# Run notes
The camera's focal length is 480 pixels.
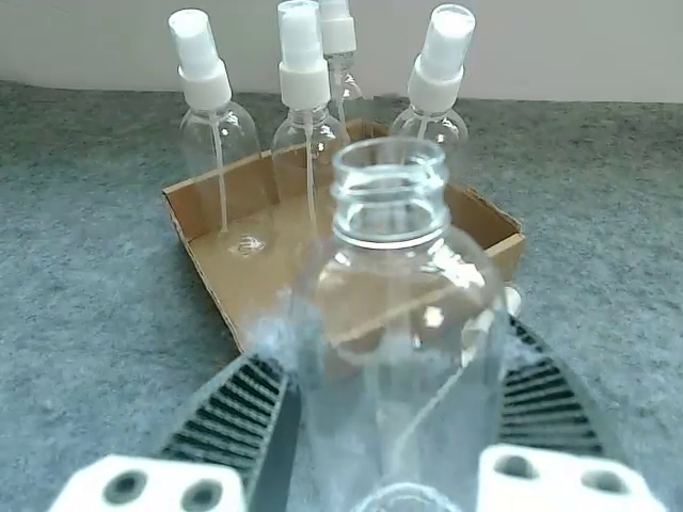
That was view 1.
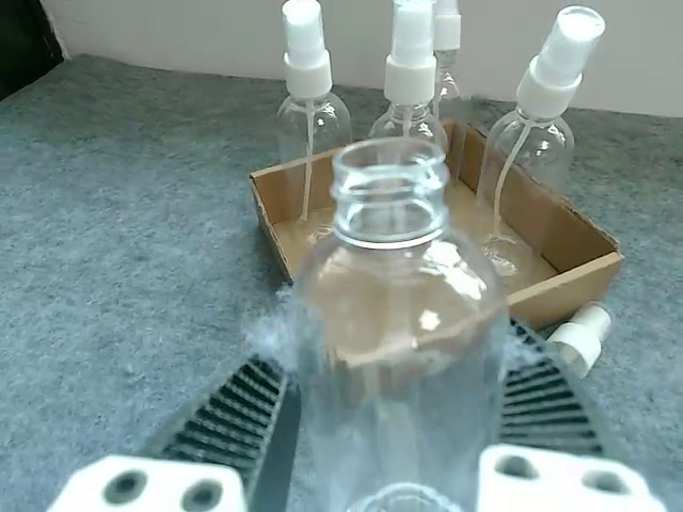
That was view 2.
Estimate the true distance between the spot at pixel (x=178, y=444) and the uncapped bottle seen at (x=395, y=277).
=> Approx. 5 centimetres
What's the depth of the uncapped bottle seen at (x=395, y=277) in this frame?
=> Approx. 10 centimetres
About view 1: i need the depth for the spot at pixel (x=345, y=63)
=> Approx. 27 centimetres
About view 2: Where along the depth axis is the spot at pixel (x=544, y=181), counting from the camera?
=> Approx. 23 centimetres
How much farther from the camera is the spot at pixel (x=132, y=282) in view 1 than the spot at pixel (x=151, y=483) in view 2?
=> 22 centimetres
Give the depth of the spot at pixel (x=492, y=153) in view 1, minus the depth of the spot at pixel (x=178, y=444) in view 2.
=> 29 centimetres
